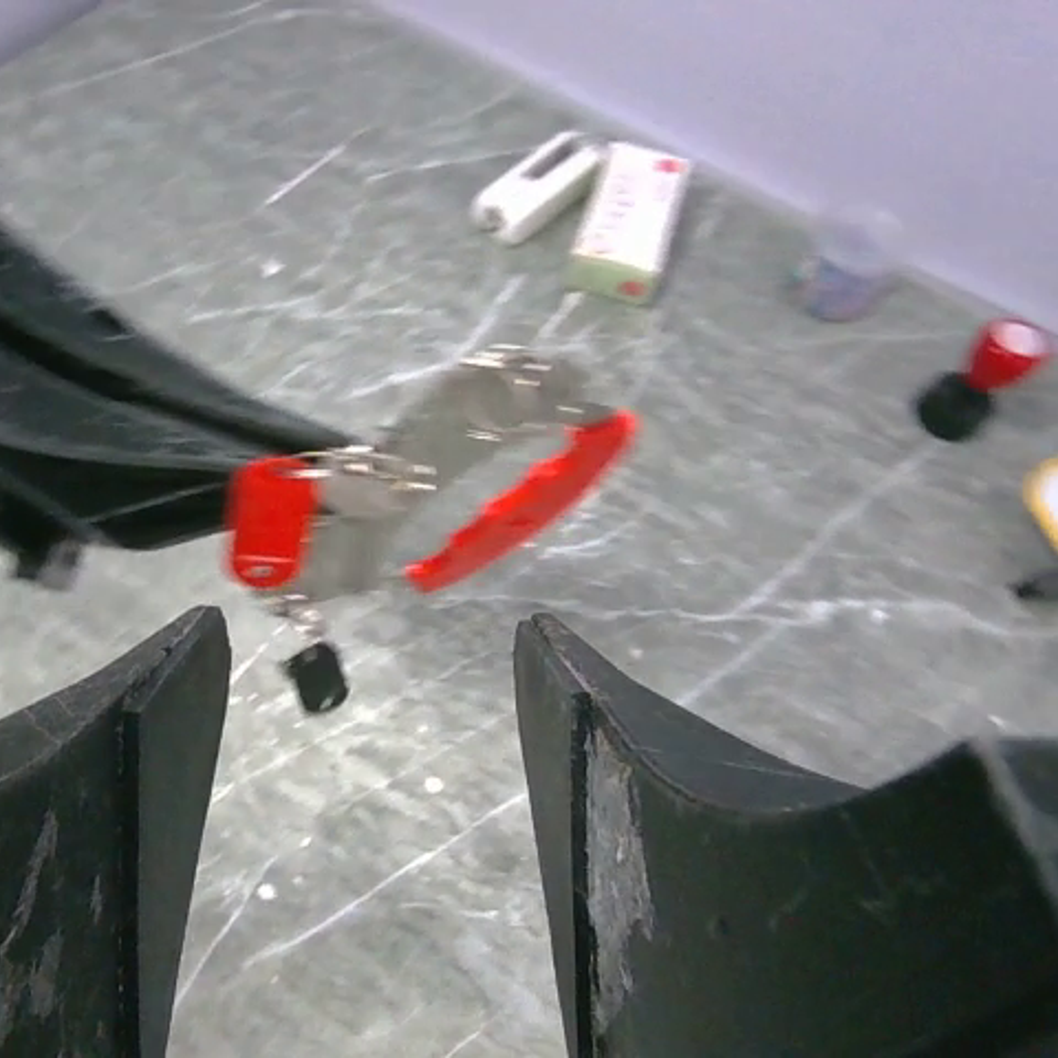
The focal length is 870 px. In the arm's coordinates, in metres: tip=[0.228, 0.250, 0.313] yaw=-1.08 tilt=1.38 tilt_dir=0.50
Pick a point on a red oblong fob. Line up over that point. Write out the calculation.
Red oblong fob: at (272, 501)
Going straight down, the gripper lands at: (403, 862)
Gap right in the picture ≈ -0.034 m
Gap up in the picture ≈ 0.061 m
Picture right, in the arm's axes = (cos(yaw), sin(yaw)) = (cos(-1.08), sin(-1.08)) = (0.471, -0.882)
Picture up, in the arm's axes = (-sin(yaw), cos(yaw)) = (0.882, 0.471)
Move = gap right · picture right + gap up · picture up = -0.034 · (0.471, -0.882) + 0.061 · (0.882, 0.471) = (0.038, 0.059) m
Target = tip + move = (0.228, 0.250) + (0.038, 0.059) = (0.266, 0.309) m
Distance to move = √(0.038² + 0.059²) = 0.070 m
Already lined up (within 0.02 m)? 0.070 ≥ 0.02, so no
